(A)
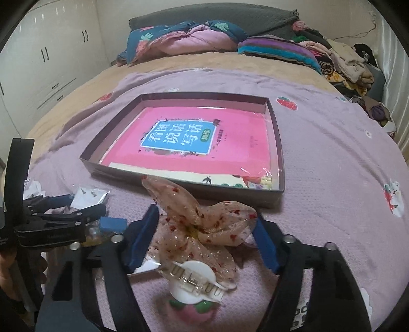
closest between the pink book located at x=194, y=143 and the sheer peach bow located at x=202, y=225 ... The sheer peach bow
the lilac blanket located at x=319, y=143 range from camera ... 23.4 centimetres
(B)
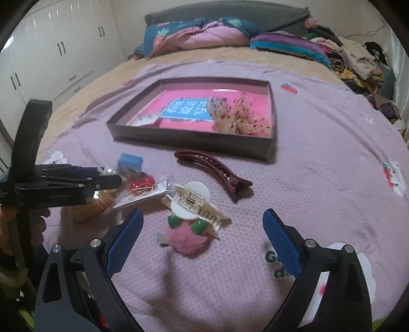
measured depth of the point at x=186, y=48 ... 100.9 centimetres
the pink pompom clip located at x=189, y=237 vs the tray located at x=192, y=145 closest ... The pink pompom clip
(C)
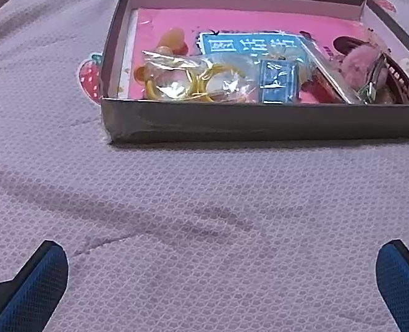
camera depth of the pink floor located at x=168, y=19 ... 40.0 centimetres
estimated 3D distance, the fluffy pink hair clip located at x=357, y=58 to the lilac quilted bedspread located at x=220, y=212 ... 17.4 centimetres
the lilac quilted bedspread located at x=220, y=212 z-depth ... 23.2 centimetres
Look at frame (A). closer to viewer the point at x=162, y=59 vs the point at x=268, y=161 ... The point at x=268, y=161
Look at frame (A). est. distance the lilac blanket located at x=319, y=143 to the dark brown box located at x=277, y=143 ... 12.0 centimetres
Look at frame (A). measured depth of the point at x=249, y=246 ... 14.4 centimetres
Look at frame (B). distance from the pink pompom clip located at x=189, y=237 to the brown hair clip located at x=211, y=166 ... 9.2 centimetres
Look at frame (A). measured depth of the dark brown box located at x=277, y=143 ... 20.2 centimetres
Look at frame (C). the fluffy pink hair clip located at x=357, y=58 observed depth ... 28.9 centimetres
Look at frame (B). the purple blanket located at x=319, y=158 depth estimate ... 19.1 centimetres
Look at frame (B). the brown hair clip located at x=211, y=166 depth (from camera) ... 19.2 centimetres
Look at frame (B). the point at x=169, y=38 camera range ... 90.7 centimetres
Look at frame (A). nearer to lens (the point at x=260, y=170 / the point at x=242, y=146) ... The point at x=260, y=170
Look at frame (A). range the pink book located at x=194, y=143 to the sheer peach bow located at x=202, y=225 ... 15.8 centimetres
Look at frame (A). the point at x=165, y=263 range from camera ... 11.8 centimetres
